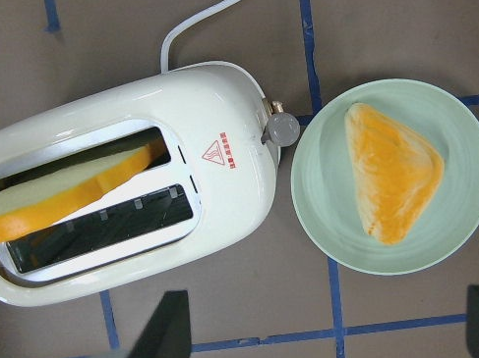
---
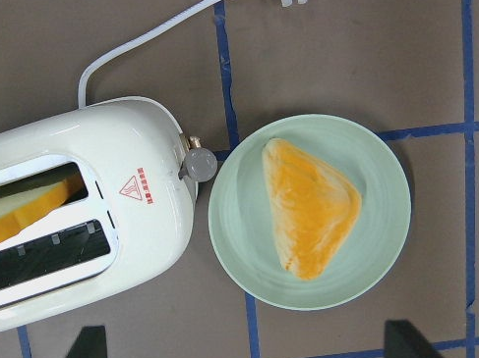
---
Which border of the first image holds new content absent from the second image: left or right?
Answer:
Left
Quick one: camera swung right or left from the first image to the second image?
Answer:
Right
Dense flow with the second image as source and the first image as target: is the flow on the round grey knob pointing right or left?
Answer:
Right
